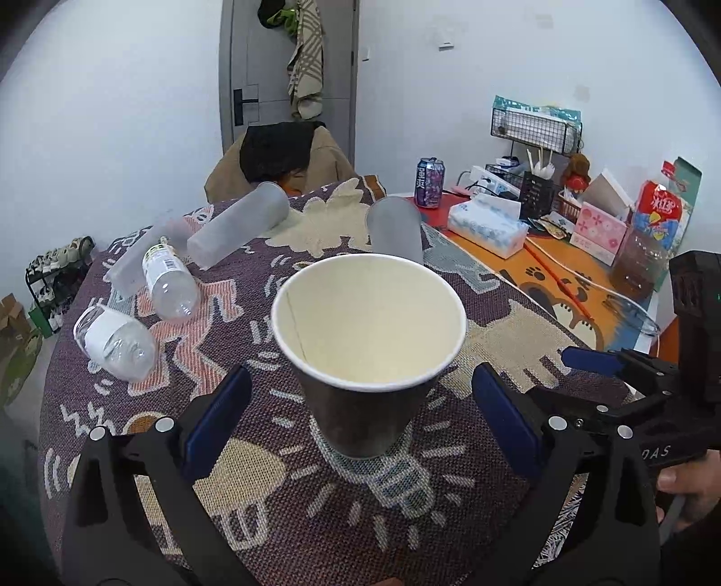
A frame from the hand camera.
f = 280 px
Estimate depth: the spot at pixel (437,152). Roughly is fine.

117 cm

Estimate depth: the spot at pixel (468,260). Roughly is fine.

42 cm

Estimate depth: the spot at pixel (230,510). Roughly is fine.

14 cm

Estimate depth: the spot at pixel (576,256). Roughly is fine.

49 cm

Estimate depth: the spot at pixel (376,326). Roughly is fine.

17 cm

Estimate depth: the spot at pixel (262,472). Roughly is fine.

17 cm

